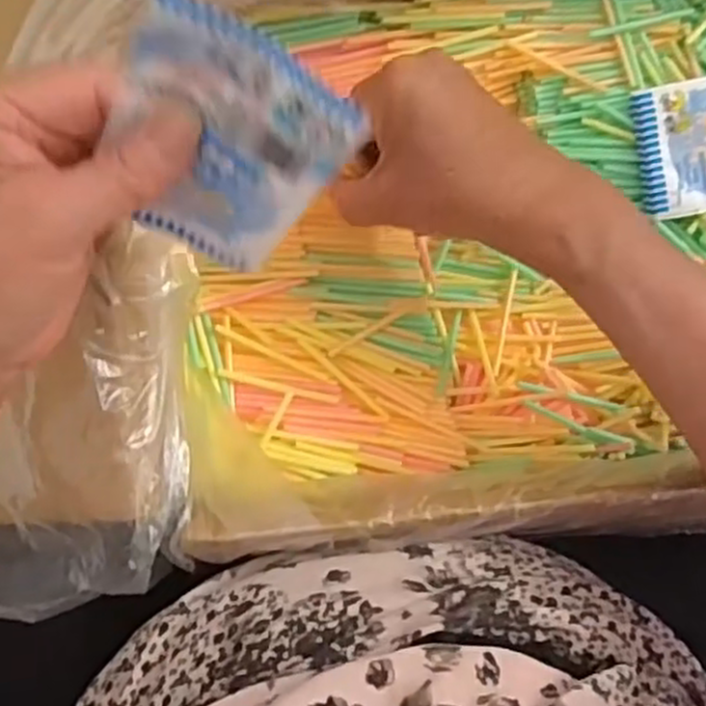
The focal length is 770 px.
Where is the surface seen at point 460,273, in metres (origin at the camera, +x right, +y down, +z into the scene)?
(0.060, -0.044, 0.425)

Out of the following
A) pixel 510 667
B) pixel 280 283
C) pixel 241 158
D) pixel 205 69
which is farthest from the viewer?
pixel 280 283

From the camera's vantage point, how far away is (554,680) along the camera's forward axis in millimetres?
287

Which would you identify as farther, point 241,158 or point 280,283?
point 280,283

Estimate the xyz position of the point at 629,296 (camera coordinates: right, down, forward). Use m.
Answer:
(0.107, -0.022, 0.293)

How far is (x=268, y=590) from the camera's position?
0.329 meters

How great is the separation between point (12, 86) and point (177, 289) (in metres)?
0.111

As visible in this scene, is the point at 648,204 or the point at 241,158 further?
the point at 648,204

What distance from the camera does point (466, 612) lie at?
311 mm

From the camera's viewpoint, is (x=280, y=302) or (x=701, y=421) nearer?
(x=701, y=421)

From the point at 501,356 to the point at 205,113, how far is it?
0.727ft

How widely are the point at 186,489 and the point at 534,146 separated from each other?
0.202m

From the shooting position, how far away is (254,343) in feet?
1.288

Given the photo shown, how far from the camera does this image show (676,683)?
319 mm

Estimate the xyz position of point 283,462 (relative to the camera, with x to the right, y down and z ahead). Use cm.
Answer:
(-3.4, 5.3, 37.7)

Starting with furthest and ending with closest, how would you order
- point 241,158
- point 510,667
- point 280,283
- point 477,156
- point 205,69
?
point 280,283 → point 477,156 → point 510,667 → point 241,158 → point 205,69

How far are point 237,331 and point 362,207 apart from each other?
90 mm

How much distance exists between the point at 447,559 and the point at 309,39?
27.6 centimetres

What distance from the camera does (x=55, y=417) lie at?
0.975 ft

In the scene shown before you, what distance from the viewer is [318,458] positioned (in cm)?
38.0

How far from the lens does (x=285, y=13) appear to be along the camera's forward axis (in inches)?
16.18

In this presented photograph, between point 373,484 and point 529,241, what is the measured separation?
0.122 meters

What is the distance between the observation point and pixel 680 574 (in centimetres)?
45.0
